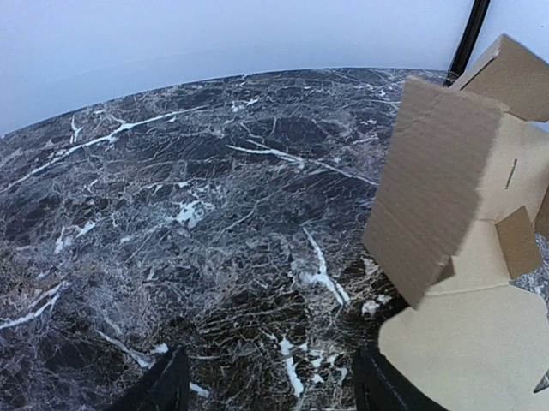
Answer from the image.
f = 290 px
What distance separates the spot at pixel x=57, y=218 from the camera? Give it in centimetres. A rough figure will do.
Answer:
Roughly 22 cm.
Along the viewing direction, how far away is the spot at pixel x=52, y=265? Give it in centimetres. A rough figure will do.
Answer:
Roughly 19 cm.
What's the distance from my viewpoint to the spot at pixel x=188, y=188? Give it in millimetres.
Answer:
Roughly 256 mm.
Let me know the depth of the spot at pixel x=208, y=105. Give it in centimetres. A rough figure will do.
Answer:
Roughly 35 cm.
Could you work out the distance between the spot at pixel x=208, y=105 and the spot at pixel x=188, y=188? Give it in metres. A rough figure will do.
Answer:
Roughly 0.15 m.
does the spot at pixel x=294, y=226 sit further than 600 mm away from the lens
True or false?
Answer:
False.
